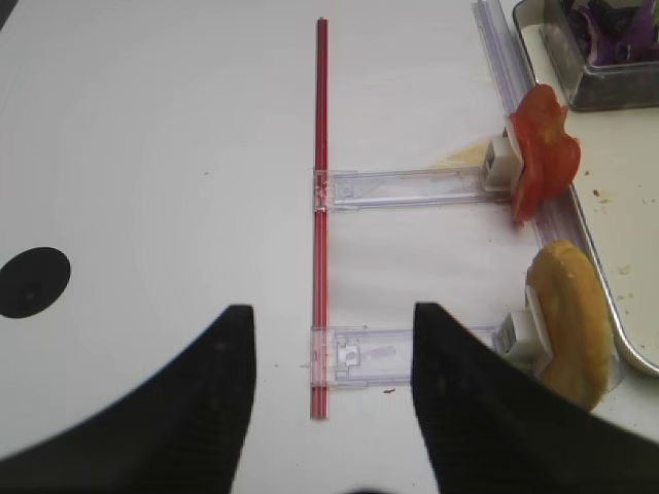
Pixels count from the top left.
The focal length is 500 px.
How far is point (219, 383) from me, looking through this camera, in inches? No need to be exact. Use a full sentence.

The depth of point (219, 383) is 3 in.

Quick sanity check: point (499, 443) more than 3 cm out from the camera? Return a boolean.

true

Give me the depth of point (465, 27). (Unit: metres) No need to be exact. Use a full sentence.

Relative to the camera, point (465, 27) sits at a depth of 0.51 m.

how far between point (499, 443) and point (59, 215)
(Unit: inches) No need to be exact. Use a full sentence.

The estimated distance from point (59, 215) to point (499, 443) is 17 in.

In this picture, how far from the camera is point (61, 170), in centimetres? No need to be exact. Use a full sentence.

From the viewpoint of this photo, point (61, 170) is 45 cm away.

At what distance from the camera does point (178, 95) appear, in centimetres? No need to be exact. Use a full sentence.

From the lens, point (178, 95) is about 49 cm away.

